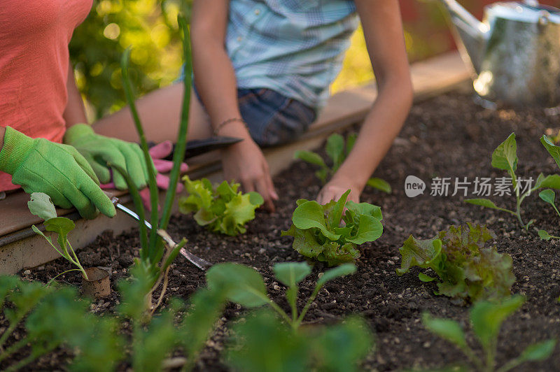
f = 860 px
The young seedling sprout at x=256, y=289 — depth?
A. 396 mm
B. 264 mm
C. 594 mm
D. 891 mm
D. 891 mm
Give me the longest visible dimension of the young seedling sprout at x=256, y=289.
A. 679 mm
B. 318 mm
C. 149 mm
C. 149 mm
Now find how far the denim shorts at x=273, y=116 is from the young seedling sprout at x=256, y=289.
A. 557 mm
B. 367 mm
A. 557 mm
